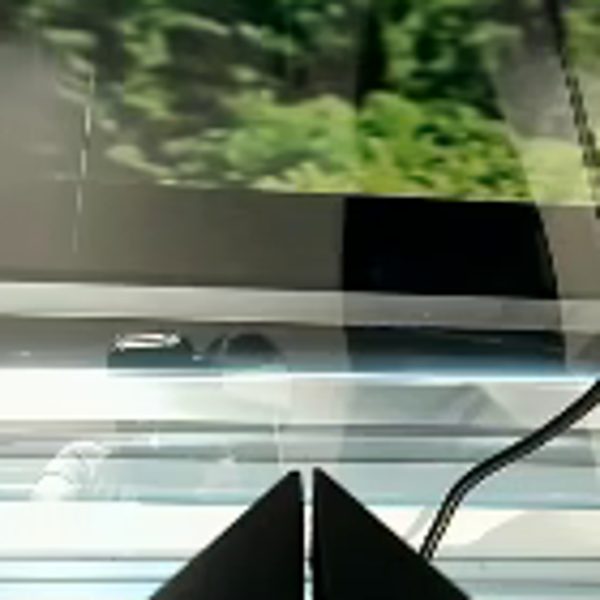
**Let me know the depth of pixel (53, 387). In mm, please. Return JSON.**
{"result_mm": 401}

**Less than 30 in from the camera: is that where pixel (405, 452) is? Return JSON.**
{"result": true}

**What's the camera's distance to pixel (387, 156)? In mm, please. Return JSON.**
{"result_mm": 269}

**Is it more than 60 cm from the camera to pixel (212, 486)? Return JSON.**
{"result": false}

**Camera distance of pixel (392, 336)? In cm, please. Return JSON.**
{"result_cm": 39.3}

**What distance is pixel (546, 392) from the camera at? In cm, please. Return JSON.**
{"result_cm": 40.9}

